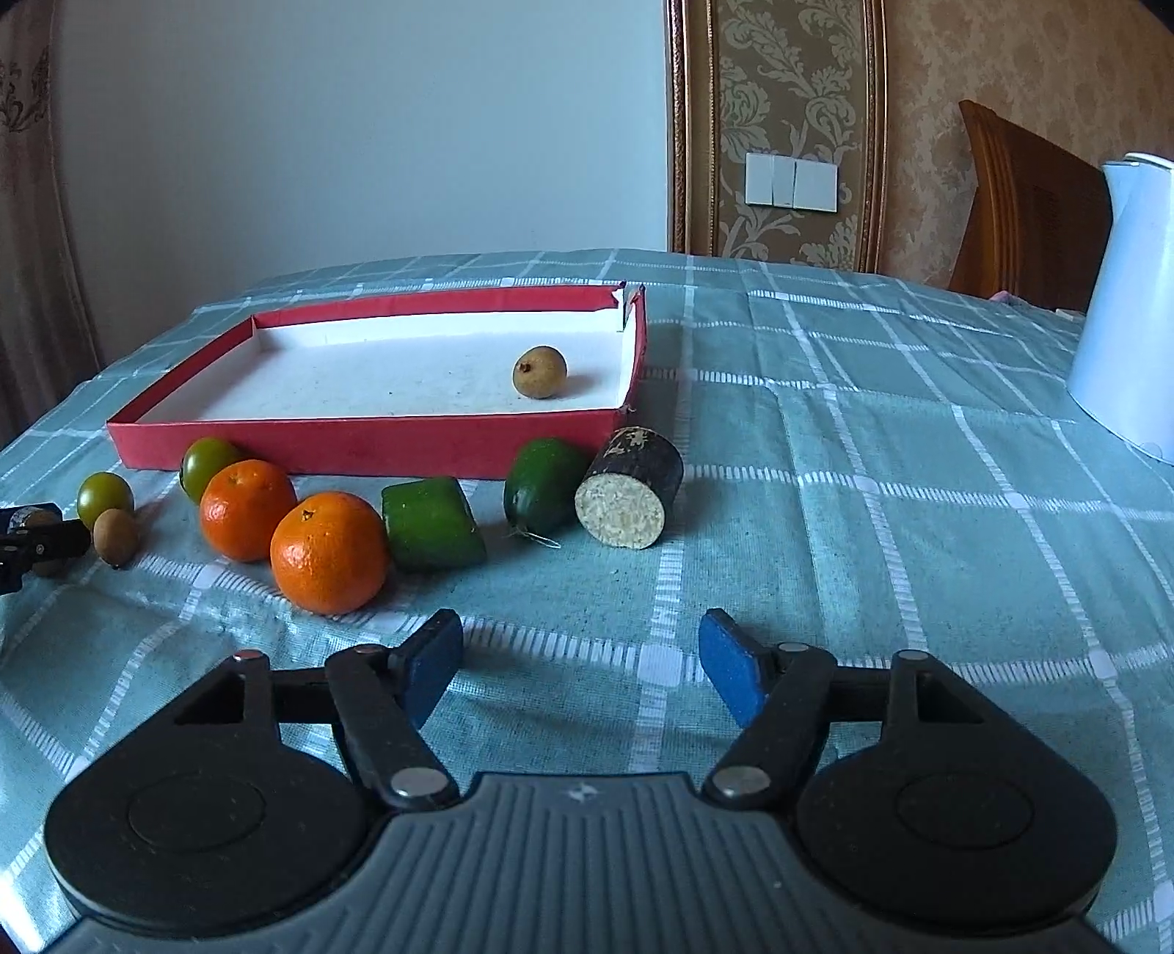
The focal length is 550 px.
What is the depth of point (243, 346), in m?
0.383
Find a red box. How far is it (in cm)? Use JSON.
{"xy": [291, 385], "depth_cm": 33.8}
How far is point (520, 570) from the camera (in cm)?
19.5
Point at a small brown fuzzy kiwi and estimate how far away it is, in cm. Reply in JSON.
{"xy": [540, 372], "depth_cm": 29.3}
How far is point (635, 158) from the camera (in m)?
0.812
